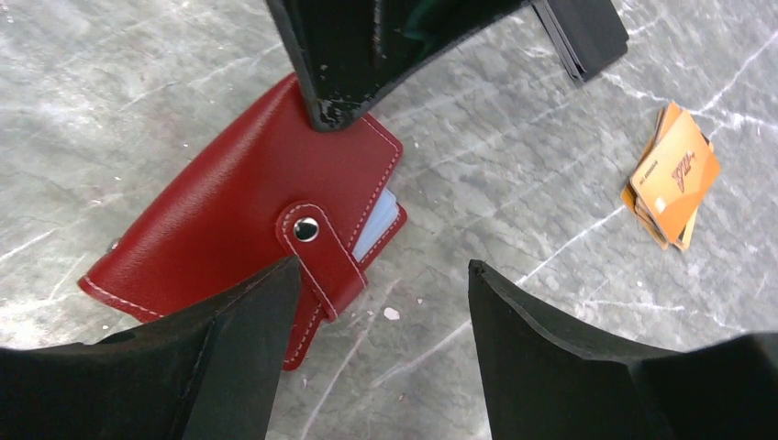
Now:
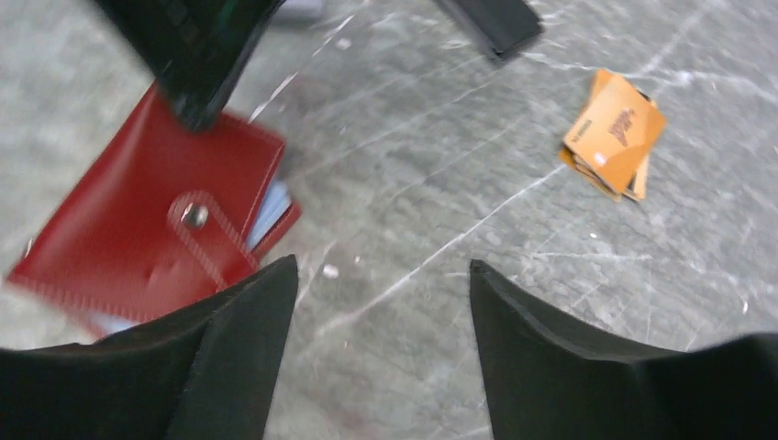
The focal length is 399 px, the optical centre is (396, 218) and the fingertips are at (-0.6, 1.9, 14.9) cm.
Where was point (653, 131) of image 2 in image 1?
[708, 179]
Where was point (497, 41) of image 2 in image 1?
[583, 56]
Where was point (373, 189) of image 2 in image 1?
[443, 219]
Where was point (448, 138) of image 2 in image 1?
[521, 166]
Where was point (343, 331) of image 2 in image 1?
[399, 382]
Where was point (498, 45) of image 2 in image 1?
[583, 61]
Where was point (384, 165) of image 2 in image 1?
[456, 191]
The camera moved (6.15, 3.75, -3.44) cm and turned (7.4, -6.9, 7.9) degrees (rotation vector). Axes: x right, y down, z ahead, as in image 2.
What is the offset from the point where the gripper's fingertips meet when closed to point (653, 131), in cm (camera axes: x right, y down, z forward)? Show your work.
In image 1: (708, 179)
Lens distortion: small
Without the rotation = (708, 179) rotated by (-7.4, 6.9, -7.9) degrees = (783, 179)
Shift in x = 783 - 653 = 130 px
Pixels from centre = 783 - 396 = 387 px
Depth = (focal length * move right - pixels from centre * move ahead) / shift = (399 * 6.15 - 387 * (-3.44)) / 130 = (2453.85 - (-1331.28)) / 130 = 3785.13 / 130 = 29.1 cm
Right of the camera ~ 19.0 cm
Down from the camera ~ -6.4 cm
Offset = (right, down, depth) - fingertips = (19.0, -6.4, 29.1) - (-0.6, 1.9, 14.9) = (19.6, -8.3, 14.2) cm
Would closing now pinch that exact spot? no
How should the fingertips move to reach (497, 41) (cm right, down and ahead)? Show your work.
In image 1: (583, 56)
Lens distortion: small
Without the rotation = (583, 56) rotated by (-7.4, 6.9, -7.9) degrees = (613, 78)
Shift in x = 613 - 497 = 116 px
Pixels from centre = 613 - 396 = 217 px
Depth = (focal length * move right - pixels from centre * move ahead) / shift = (399 * 6.15 - 217 * (-3.44)) / 116 = (2453.85 - (-746.48)) / 116 = 3200.33 / 116 = 27.6 cm
Right of the camera = (x - centre x) * depth / focal length = (497 - 396) * 27.6 / 399 = 7.0 cm
Down from the camera = (y - centre y) * depth / focal length = (41 - 218) * 27.6 / 399 = -12.2 cm
Offset = (right, down, depth) - fingertips = (7.0, -12.2, 27.6) - (-0.6, 1.9, 14.9) = (7.6, -14.1, 12.7) cm
Would closing now pinch that exact spot? no
